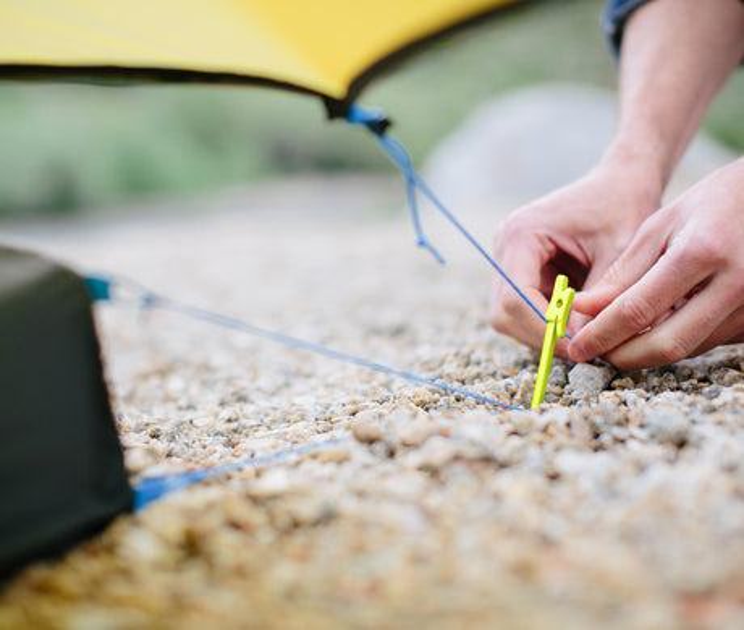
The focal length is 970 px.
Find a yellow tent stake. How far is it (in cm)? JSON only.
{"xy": [552, 334], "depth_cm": 68.3}
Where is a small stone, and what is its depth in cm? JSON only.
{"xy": [589, 378], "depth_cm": 70.8}
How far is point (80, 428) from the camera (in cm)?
54.5
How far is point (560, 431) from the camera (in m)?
0.615
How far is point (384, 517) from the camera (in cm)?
54.5
